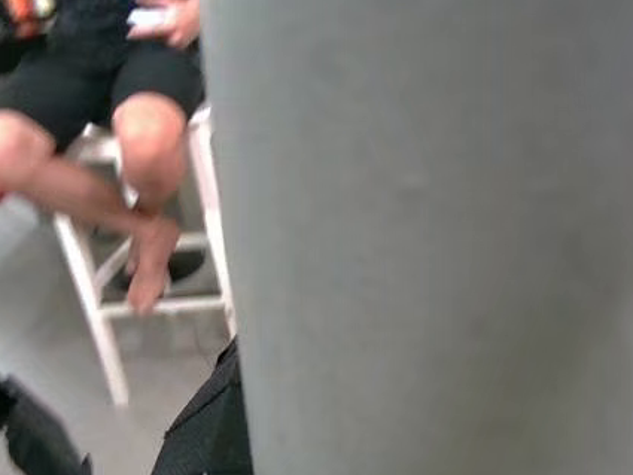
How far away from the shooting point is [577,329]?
0.049 metres

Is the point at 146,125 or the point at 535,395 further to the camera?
the point at 146,125

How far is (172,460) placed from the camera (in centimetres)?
7.8

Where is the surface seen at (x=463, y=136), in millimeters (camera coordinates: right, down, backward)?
(11, -8, -46)

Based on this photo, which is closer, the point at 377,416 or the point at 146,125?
the point at 377,416

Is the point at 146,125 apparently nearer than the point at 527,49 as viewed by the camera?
No

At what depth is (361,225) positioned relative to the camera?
5.1 cm

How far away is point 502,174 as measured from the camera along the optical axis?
0.046m

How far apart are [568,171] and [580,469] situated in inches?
1.08

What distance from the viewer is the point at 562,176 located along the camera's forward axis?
45mm

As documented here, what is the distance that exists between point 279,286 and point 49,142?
1.117m

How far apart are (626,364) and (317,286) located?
2.7cm

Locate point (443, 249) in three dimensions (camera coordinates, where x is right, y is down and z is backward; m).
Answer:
(0.010, 0.001, -0.049)

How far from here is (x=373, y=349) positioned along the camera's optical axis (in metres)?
0.053

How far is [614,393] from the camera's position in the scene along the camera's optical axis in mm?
50

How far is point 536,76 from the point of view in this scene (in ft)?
0.144

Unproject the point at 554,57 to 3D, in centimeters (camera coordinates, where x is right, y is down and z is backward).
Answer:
(1.8, -1.3, -4.3)

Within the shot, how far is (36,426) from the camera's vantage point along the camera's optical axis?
25.5 centimetres
